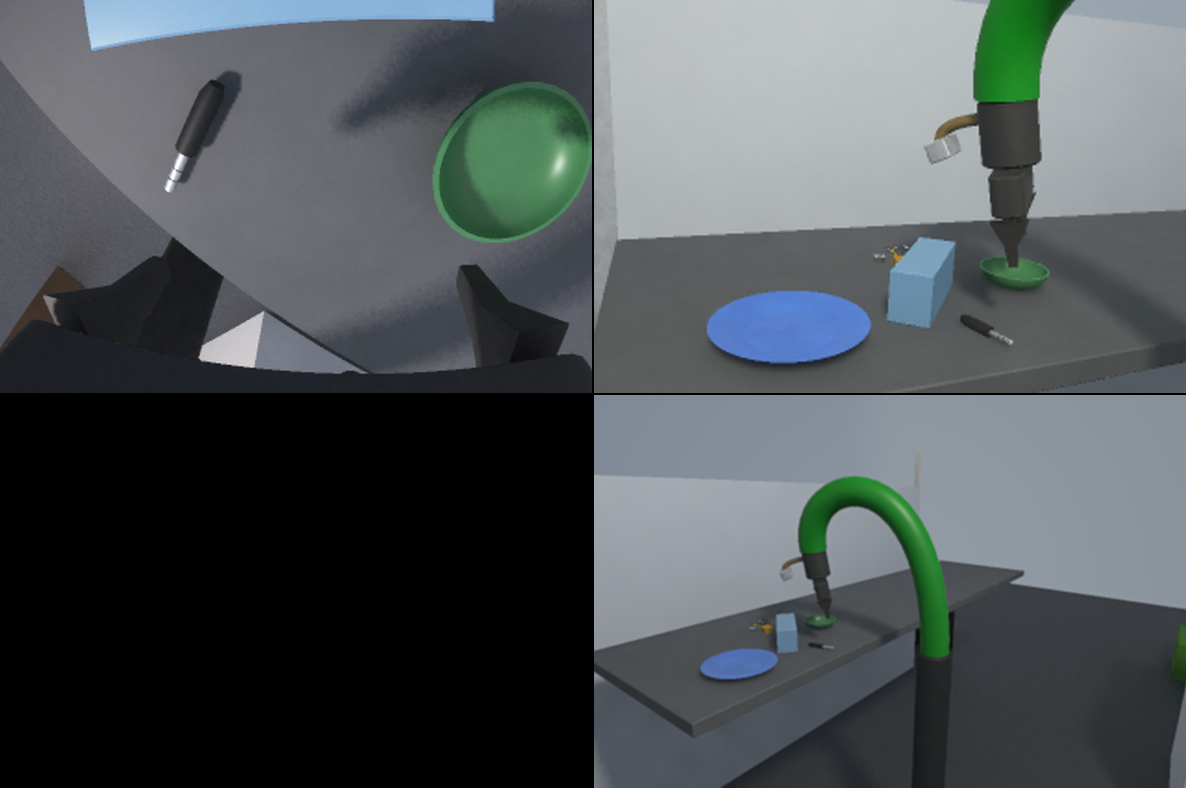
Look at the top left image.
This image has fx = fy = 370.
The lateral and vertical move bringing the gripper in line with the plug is six centimetres to the left and four centimetres up.
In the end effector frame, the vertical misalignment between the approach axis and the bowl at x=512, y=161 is two centimetres up.
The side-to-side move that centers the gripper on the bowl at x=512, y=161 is ten centimetres to the right.
